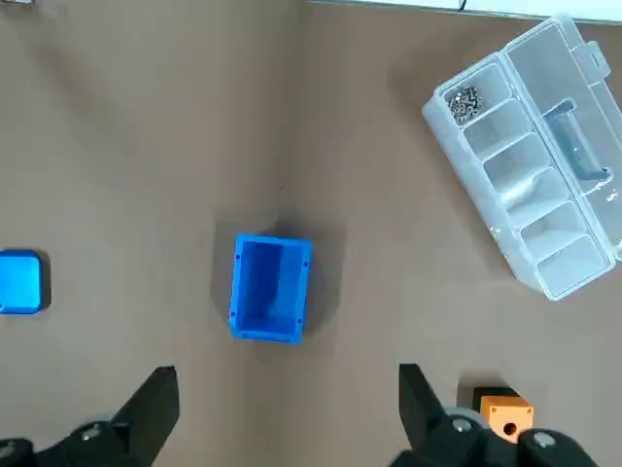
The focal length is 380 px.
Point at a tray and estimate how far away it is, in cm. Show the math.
Location: (20, 281)
Opposite edges: (22, 250), (22, 313)
Span in pixels = 313 - 250 = 63 px
Real span: about 10.9 cm
Depth = focal length * real span / span in pixels = 380 * 10.9 / 63 = 65.7 cm
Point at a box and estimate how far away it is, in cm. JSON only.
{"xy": [271, 287], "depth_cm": 64.5}
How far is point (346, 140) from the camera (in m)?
0.62
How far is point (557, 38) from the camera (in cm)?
54.1
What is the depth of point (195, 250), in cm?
64.2
